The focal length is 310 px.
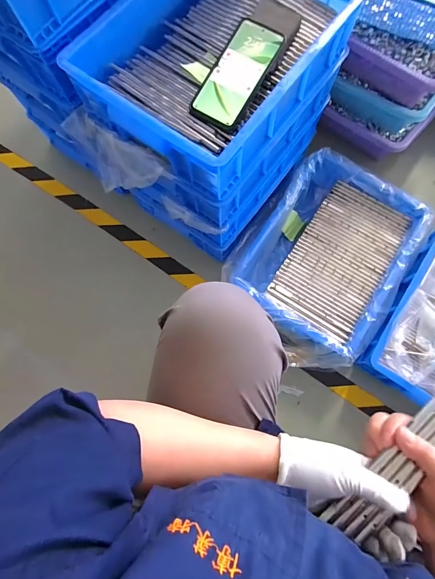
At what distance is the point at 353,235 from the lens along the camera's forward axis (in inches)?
29.55

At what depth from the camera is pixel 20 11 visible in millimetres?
420

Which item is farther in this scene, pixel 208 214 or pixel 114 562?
pixel 208 214

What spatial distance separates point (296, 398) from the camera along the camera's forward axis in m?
0.725

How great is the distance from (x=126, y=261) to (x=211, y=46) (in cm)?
49.5

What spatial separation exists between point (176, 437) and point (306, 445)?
0.411 ft

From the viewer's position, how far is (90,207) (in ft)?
2.874

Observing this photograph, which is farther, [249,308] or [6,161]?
[6,161]

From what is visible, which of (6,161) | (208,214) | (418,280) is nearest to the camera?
(208,214)

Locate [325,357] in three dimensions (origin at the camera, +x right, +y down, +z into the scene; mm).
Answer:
(238, 150, 684)

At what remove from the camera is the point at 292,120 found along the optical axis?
56.7 cm

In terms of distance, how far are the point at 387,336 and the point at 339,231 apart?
0.874 ft

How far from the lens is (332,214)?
0.761 metres

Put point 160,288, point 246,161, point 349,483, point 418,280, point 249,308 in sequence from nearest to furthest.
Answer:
point 349,483 → point 249,308 → point 246,161 → point 418,280 → point 160,288

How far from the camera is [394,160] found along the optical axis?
955mm

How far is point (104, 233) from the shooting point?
32.84 inches

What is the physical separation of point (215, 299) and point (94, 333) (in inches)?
20.08

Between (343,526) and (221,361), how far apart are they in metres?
0.186

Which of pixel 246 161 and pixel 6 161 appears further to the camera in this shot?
pixel 6 161

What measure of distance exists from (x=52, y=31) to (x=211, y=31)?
0.793 feet

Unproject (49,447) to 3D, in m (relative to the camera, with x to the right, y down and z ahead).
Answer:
(-0.110, 0.104, 0.206)

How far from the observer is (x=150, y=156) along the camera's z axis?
1.724 ft

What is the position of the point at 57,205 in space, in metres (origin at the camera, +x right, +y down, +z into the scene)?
(-0.437, -0.230, 0.861)
